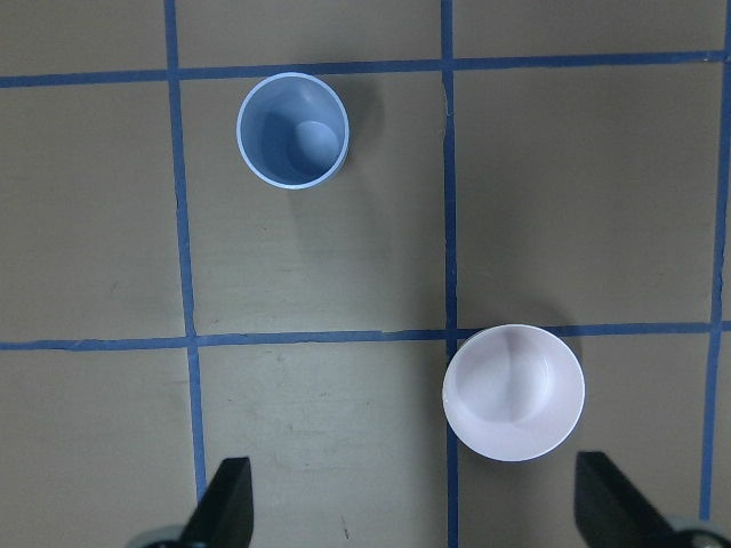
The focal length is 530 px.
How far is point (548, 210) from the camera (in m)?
0.470
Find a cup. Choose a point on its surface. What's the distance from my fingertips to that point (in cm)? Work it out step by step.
Where the fingertips would meet: at (409, 465), depth: about 16.0 cm
Cup: at (514, 379), depth: about 48.5 cm
Ahead = object depth - fingertip depth = 48.5 - 16.0 = 32.5 cm
Right of the fingertips: about 12.0 cm
Down from the fingertips: about 3.9 cm
Distance = sqrt(ahead^2 + right^2 + down^2) = sqrt(32.5^2 + 12.0^2 + 3.9^2) = 34.9 cm
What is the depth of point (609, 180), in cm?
46.6
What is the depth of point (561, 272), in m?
0.476
